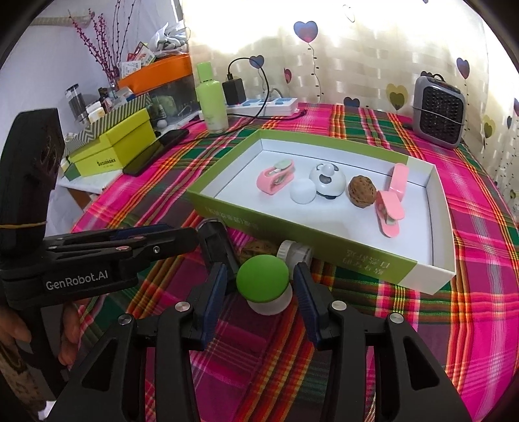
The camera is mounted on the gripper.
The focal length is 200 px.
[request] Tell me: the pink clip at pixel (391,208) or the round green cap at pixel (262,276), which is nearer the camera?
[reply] Looks like the round green cap.
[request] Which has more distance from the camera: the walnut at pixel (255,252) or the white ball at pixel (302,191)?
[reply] The white ball is farther.
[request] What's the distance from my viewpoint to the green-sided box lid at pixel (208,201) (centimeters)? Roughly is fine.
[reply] 18 centimeters from the camera.
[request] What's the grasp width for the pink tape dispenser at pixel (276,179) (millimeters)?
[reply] 26 millimeters
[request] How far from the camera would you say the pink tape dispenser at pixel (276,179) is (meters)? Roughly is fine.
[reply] It's about 0.21 meters away.
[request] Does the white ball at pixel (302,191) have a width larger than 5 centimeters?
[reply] No.
